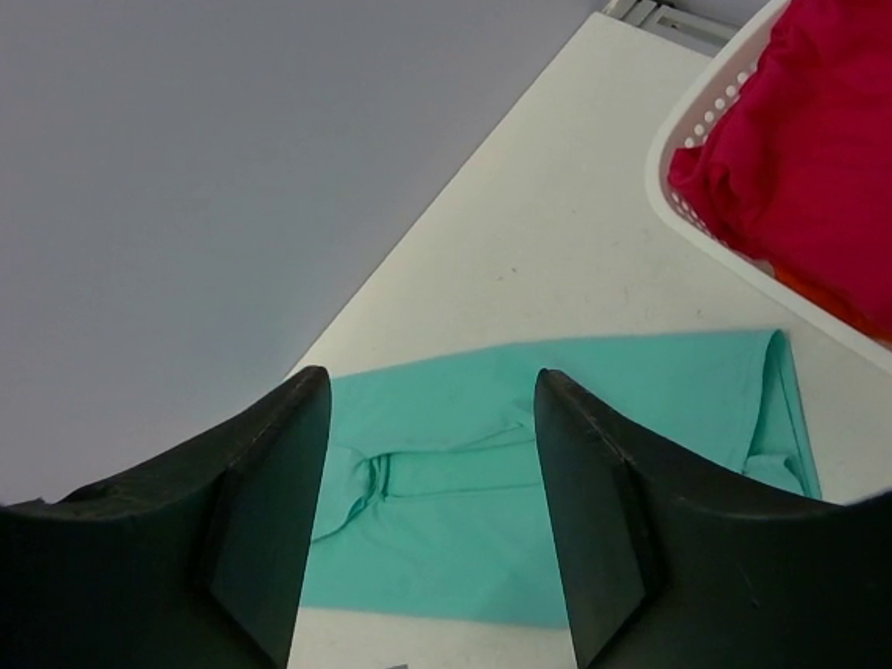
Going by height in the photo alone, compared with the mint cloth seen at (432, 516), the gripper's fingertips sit higher.
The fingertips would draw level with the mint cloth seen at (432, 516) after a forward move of 121 millimeters.
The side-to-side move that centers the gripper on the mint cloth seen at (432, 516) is 4 millimeters to the right.
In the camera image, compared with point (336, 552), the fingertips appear higher.
